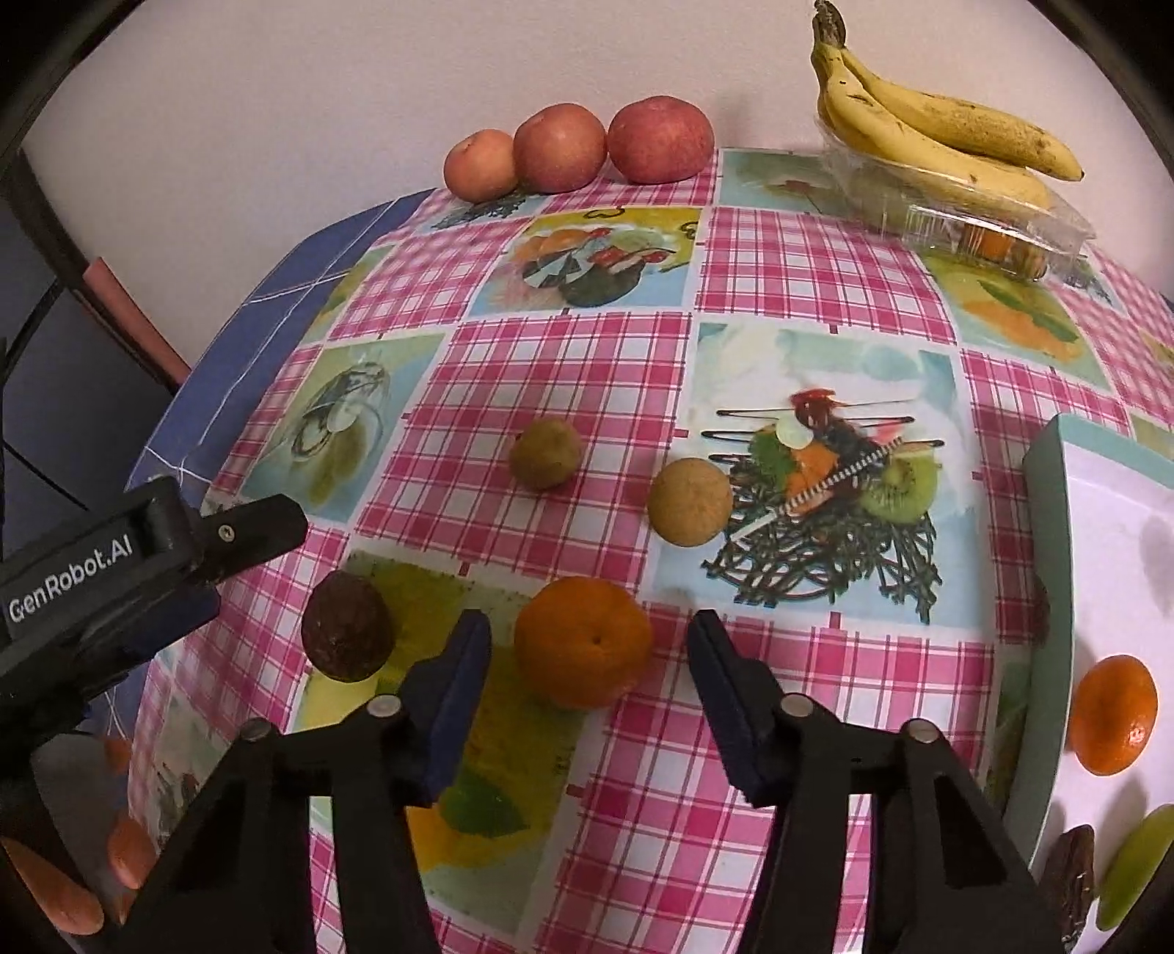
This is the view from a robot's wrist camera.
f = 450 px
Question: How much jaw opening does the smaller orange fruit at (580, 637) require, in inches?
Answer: 1.4 inches

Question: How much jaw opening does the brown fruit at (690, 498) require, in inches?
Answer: 1.0 inches

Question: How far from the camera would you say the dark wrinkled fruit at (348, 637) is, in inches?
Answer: 4.9 inches

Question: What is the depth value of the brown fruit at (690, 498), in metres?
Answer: 0.123 metres

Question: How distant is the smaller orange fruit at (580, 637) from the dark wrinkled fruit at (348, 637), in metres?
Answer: 0.077 metres

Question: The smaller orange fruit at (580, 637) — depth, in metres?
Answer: 0.105 metres

